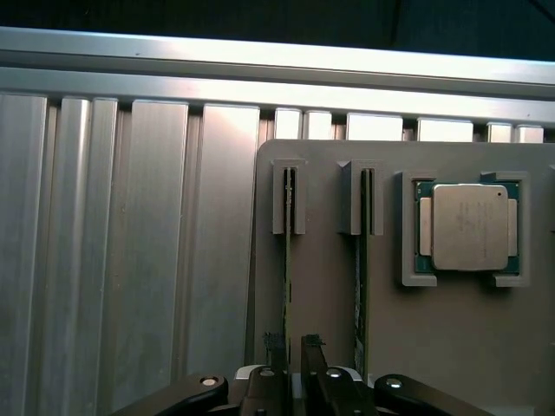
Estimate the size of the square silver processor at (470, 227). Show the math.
Actual size ≈ 4.2 cm
Opposite edges: (470, 185), (470, 270)
Size in pixels = 270 - 185 = 85 px
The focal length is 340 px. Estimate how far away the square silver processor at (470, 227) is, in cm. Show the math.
Distance = focal length × actual size / size in pixels = 340 × 4.2 / 85 = 16.8 cm
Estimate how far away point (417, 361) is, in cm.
17.9
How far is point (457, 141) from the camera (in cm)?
18.9
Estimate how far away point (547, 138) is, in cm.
19.4
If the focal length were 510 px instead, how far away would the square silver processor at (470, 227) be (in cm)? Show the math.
Distance = focal length × actual size / size in pixels = 510 × 4.2 / 85 = 25.2 cm
